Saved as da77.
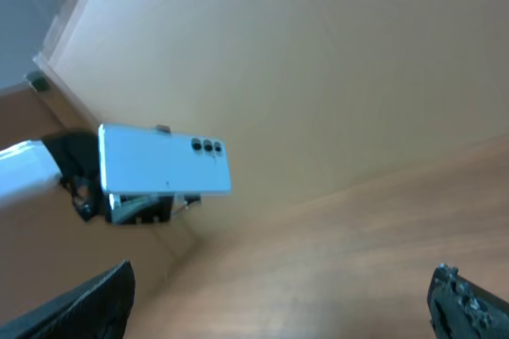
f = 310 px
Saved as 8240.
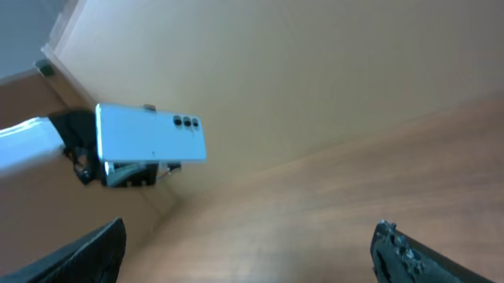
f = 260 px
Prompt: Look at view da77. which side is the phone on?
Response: left

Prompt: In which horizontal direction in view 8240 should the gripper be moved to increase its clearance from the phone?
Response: right

